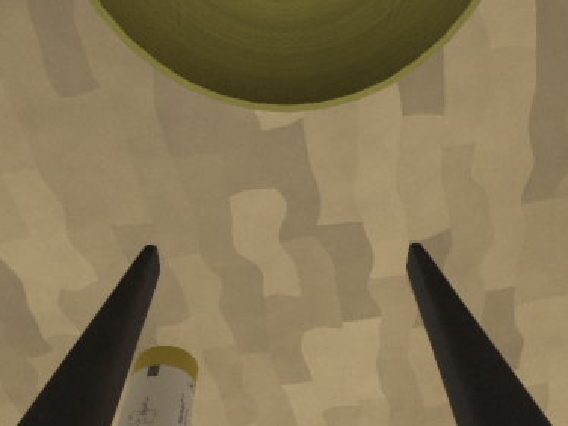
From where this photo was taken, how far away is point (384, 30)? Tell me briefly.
The range from the camera to point (384, 30) is 7.7in.
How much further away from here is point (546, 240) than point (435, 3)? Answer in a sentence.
From the viewpoint, point (546, 240) is farther than point (435, 3) by approximately 4.6in.
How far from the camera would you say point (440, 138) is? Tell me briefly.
The depth at point (440, 138) is 10.2in.
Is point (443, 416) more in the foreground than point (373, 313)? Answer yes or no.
no
